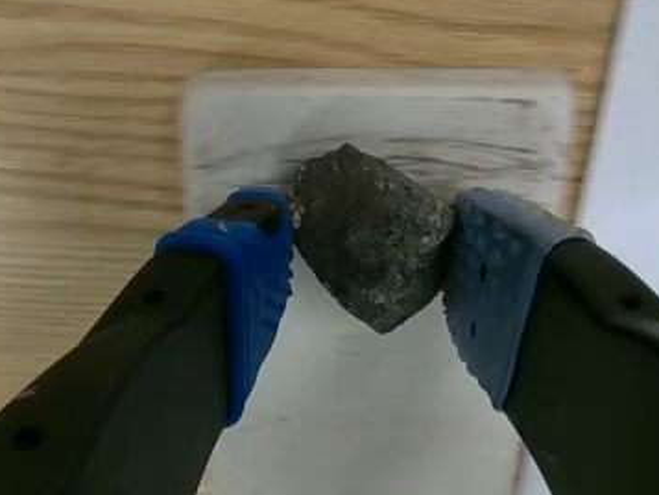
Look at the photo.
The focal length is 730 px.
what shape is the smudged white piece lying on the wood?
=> rectangular with rounded corners
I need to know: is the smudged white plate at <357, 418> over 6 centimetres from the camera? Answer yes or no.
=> Yes
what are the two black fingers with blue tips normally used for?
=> gripping and picking up objects
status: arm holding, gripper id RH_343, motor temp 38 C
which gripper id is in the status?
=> RH_343
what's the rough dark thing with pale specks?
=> a stone
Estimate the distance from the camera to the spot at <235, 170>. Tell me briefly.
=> Estimated at 11.7 centimetres.
